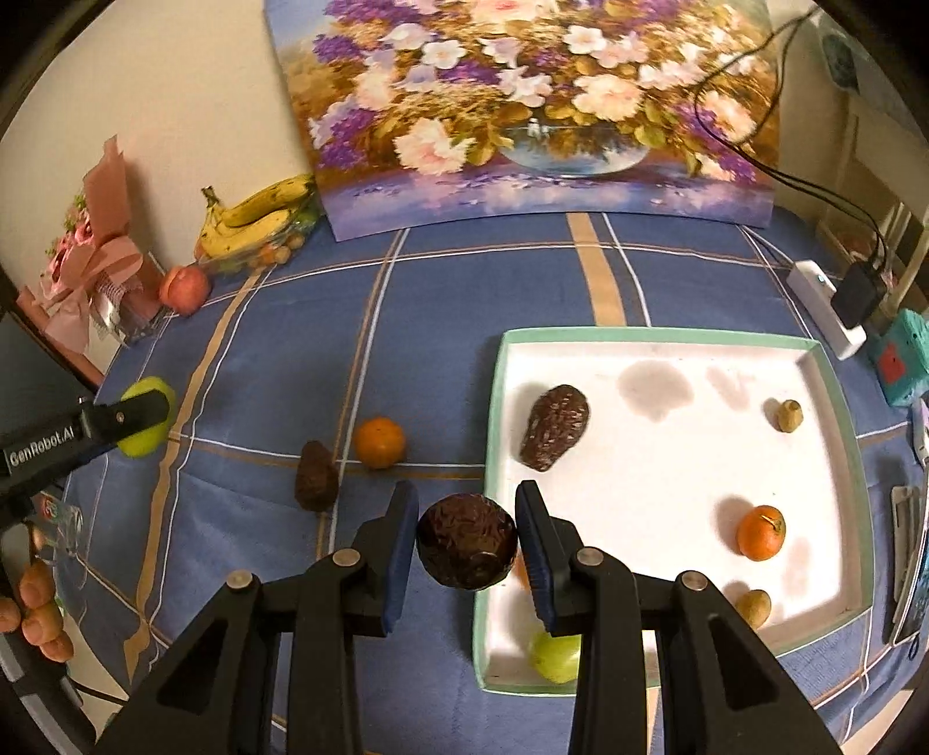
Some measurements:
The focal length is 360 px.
**To swap the dark brown fruit @ (559, 415) and the small orange @ (378, 439), which way should someone at the camera slide the dark brown fruit @ (559, 415), right or left?**
left

**If the small orange @ (378, 439) and the dark brown fruit @ (559, 415) swapped places, would the small orange @ (378, 439) end up farther left in the picture?**
no

